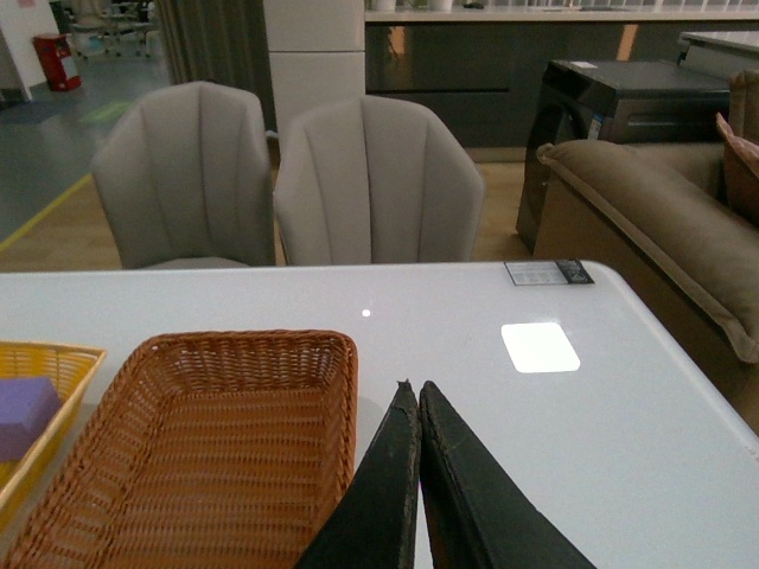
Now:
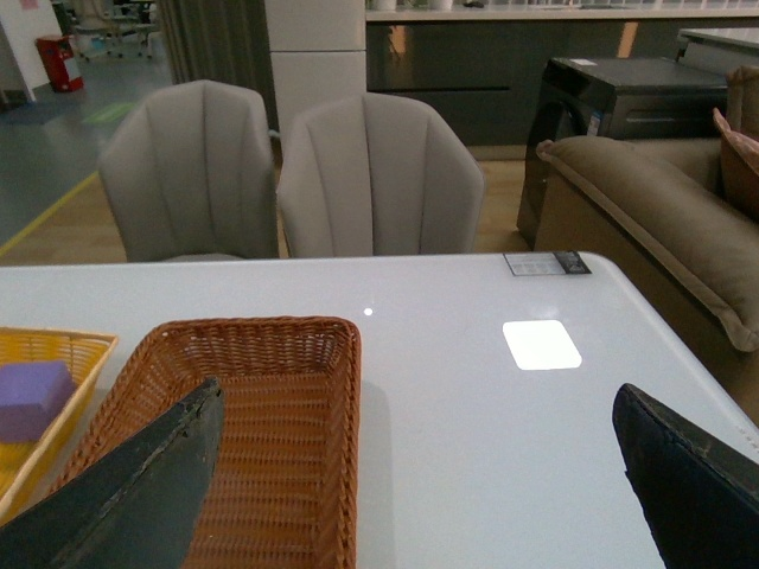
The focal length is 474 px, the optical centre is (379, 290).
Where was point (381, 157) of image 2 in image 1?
[379, 161]
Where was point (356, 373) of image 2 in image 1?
[352, 391]
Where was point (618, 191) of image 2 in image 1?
[620, 196]
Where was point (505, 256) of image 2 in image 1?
[506, 265]
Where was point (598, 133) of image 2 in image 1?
[599, 136]
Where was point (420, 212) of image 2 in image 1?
[419, 218]
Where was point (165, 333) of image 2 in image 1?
[155, 347]
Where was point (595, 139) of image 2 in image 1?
[596, 143]
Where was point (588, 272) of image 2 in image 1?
[591, 281]
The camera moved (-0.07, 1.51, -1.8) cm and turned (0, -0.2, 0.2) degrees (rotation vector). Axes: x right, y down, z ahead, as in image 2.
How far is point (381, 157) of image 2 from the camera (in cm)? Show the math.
In image 1: (379, 161)
Lens distortion: small
Without the rotation = (379, 161) rotated by (0, 0.2, -0.2) degrees = (380, 161)
Shift in y = 161 - 157 = 4 px, too small to triangulate
Depth by eye ≈ 100.9 cm
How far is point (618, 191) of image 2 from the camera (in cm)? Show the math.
In image 1: (620, 196)
Lens distortion: small
Without the rotation = (620, 196) rotated by (0, 0.2, -0.2) degrees = (622, 195)
Shift in x = 622 - 618 = 4 px, too small to triangulate
Depth by eye ≈ 123.4 cm
